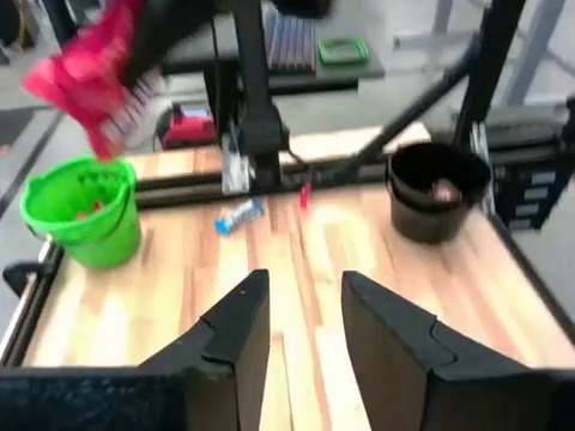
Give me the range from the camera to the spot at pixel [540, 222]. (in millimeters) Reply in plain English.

Looking through the camera, the spot at pixel [540, 222] is about 849 millimeters away.

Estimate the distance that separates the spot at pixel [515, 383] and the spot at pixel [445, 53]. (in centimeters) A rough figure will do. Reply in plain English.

The distance of the spot at pixel [515, 383] from the spot at pixel [445, 53] is about 351 centimeters.

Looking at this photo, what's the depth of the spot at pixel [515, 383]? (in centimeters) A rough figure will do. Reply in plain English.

From where the picture was taken, the spot at pixel [515, 383] is about 4 centimeters away.

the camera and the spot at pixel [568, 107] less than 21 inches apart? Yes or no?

no

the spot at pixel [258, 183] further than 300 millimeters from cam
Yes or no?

yes

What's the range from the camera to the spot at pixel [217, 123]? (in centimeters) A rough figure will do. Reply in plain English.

The depth of the spot at pixel [217, 123] is 91 centimeters.

